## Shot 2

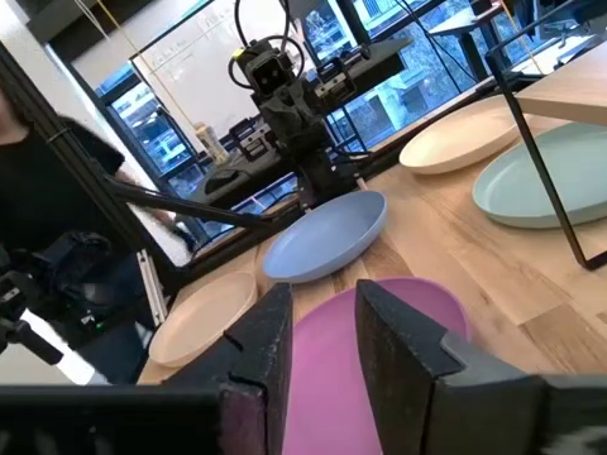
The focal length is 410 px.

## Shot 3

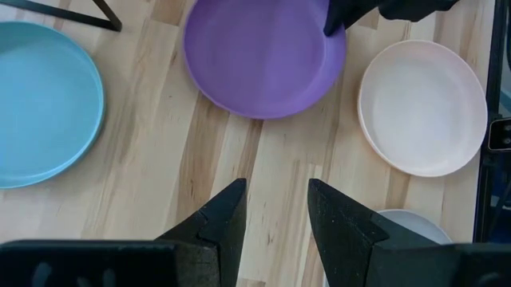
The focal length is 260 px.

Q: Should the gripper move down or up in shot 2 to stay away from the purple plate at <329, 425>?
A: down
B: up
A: B
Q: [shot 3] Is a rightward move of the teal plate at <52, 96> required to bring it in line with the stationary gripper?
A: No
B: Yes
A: B
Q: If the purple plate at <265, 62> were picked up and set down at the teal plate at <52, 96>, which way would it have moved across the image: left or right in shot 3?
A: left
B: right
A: A
